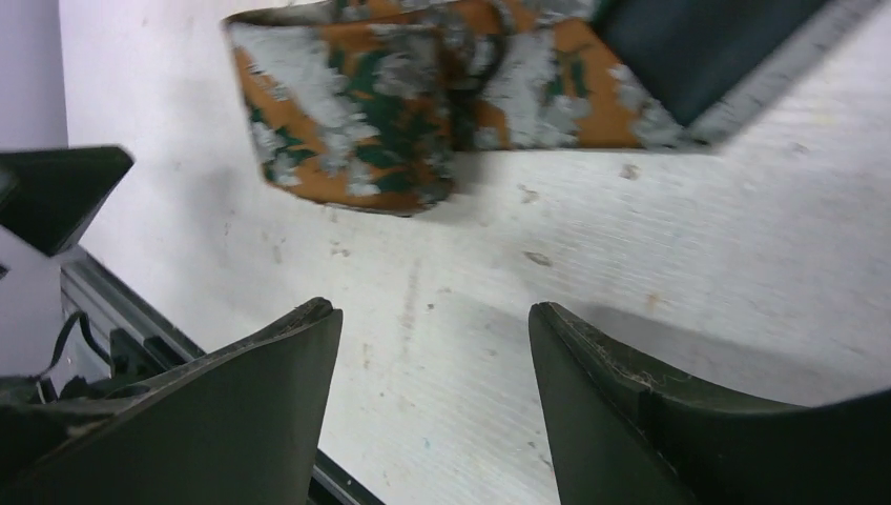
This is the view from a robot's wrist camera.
Tell me the sideways offset of the brown-rust speckled fabric necktie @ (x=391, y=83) relative to the end effector.

left 1.3 cm

From the fingertips, how far forward (along the gripper axis) is the brown-rust speckled fabric necktie?

~5.3 cm

